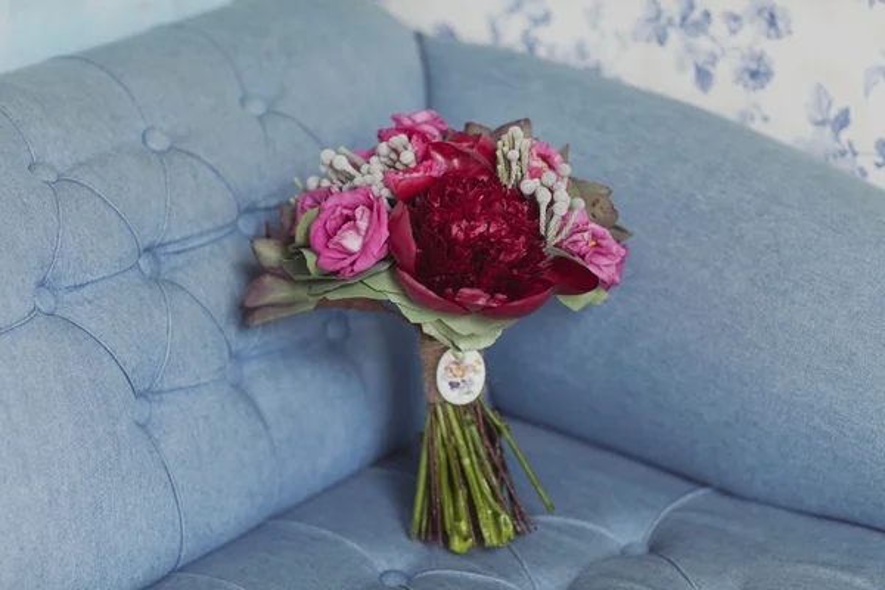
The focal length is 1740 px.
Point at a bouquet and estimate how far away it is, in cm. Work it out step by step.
Location: (447, 282)
Endpoints: (425, 109), (483, 543)
Apparent span = √((483 − 425)² + (543 − 109)²) = 438 px
Actual span ≈ 33.6 cm
Depth = focal length × actual span / apparent span = 1740 × 33.6 / 438 = 133.5 cm
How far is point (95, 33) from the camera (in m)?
1.559
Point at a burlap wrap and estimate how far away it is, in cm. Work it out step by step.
Location: (431, 366)
Endpoints: (425, 334), (432, 403)
Apparent span = √((432 − 425)² + (403 − 334)²) = 69 px
Actual span ≈ 5.7 cm
Depth = focal length × actual span / apparent span = 1740 × 5.7 / 69 = 143.7 cm
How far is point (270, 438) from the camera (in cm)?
146.7
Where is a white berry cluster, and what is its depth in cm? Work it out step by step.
Location: (363, 170)
Endpoints: (307, 180), (413, 154)
Apparent span = √((413 − 307)² + (180 − 154)²) = 109 px
Actual span ≈ 8.6 cm
Depth = focal length × actual span / apparent span = 1740 × 8.6 / 109 = 137.3 cm
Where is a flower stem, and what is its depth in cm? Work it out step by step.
Location: (459, 493)
Endpoints: (441, 404), (465, 550)
Apparent span = √((465 − 441)² + (550 − 404)²) = 148 px
Actual span ≈ 12.1 cm
Depth = focal length × actual span / apparent span = 1740 × 12.1 / 148 = 142.3 cm
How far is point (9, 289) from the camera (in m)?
1.302
